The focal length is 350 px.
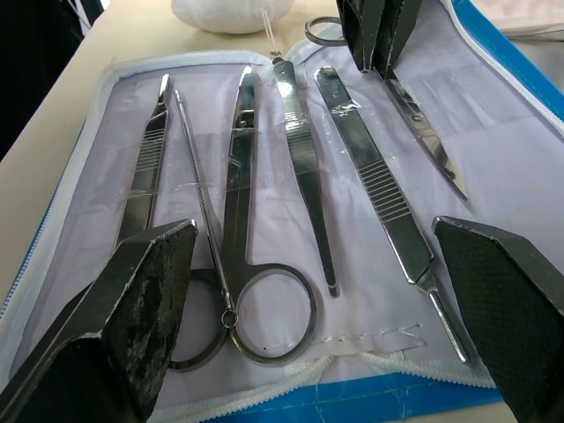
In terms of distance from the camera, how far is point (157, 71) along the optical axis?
0.168m

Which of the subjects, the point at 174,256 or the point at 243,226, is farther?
the point at 243,226

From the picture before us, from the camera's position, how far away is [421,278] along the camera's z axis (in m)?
0.093

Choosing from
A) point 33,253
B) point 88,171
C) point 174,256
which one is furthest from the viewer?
point 88,171

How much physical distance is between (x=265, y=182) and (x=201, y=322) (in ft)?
0.165

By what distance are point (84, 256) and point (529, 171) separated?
0.472ft

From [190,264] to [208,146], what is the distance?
2.18 inches

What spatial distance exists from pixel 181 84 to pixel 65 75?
0.236 feet

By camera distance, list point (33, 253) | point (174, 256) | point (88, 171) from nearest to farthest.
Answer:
1. point (174, 256)
2. point (33, 253)
3. point (88, 171)

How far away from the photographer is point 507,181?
0.110 meters

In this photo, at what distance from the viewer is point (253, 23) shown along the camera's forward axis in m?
0.203

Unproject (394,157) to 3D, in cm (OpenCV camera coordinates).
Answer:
(3.9, -1.8, 12.1)

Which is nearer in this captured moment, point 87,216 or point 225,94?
point 87,216

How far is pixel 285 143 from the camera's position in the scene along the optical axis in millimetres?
130

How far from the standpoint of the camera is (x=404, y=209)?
10.5 cm

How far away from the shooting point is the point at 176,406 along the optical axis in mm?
78

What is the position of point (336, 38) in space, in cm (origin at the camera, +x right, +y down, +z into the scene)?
(2.7, -8.7, 17.6)

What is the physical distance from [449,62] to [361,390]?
140 millimetres

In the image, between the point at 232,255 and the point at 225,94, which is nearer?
the point at 232,255

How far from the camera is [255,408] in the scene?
3.06 inches

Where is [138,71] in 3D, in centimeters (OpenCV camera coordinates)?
(-7.0, -6.6, 16.7)

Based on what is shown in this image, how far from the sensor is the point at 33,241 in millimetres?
105

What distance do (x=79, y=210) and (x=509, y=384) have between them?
5.21 inches
